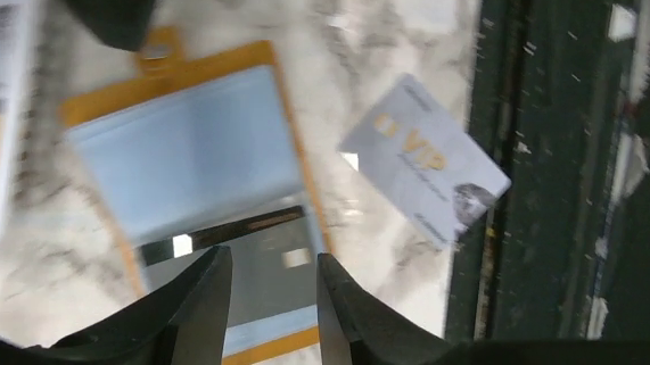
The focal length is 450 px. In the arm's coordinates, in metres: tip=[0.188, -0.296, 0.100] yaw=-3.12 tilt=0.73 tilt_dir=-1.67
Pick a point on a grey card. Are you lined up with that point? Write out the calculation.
Grey card: pixel (408, 146)
Going straight down, the gripper lands at: (260, 224)
Offset right in the picture ≈ 0.079 m
Offset up in the picture ≈ 0.038 m
Picture right, in the arm's axes = (cos(yaw), sin(yaw)) = (cos(-3.12), sin(-3.12)) = (-1.000, -0.022)
Picture up, in the arm's axes = (-sin(yaw), cos(yaw)) = (0.022, -1.000)
Move = offset right × picture right + offset up × picture up = 0.079 × (-1.000, -0.022) + 0.038 × (0.022, -1.000) = (-0.078, -0.040) m
Goal = tip + move = (0.188, -0.296) + (-0.078, -0.040) = (0.110, -0.336) m
Distance to move = √((-0.078)² + (-0.040)²) = 0.088 m
Lined up (within 0.02 m)? 0.088 ≥ 0.02, so no
